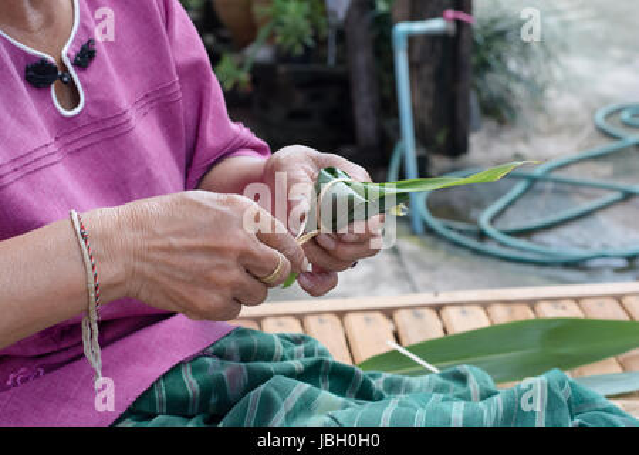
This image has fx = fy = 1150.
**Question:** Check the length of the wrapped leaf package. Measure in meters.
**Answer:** Measured along its longest side, the wrapped leaf package is about 0.155 m.

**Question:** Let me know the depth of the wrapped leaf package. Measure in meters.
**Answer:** In this image, the depth of the wrapped leaf package is roughly 0.777 m.

